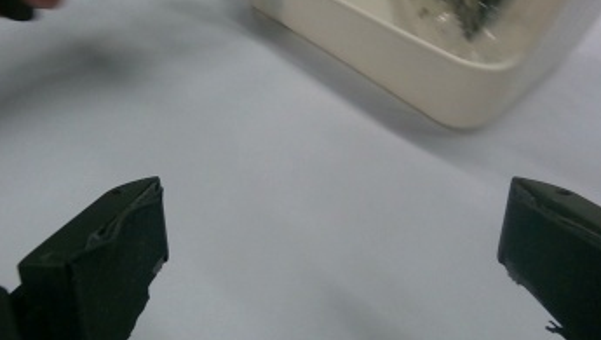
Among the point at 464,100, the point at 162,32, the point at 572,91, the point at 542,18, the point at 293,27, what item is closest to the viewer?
the point at 542,18

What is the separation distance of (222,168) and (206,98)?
6.1 centimetres

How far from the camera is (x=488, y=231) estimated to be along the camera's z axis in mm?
179

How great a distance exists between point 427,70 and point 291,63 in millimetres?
102

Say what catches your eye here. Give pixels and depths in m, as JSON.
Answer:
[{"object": "tray", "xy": [401, 60], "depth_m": 0.203}]

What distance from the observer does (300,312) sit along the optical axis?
0.161m

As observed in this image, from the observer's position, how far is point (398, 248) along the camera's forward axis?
176mm

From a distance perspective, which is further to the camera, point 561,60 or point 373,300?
point 561,60

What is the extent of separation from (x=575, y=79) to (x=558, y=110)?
0.034 meters

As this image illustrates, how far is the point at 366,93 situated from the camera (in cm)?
24.1

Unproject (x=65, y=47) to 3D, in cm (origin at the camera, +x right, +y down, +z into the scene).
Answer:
(-18.5, -9.6, 29.5)

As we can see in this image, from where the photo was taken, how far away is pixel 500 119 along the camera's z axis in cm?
22.1

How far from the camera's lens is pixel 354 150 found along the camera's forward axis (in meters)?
0.214

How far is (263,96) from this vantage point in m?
0.245

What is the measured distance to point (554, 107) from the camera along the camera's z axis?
0.736ft

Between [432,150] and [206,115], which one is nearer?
[432,150]

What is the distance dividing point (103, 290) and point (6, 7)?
9.51 inches

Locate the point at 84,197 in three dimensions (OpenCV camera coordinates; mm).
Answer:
(-119, 15, 206)
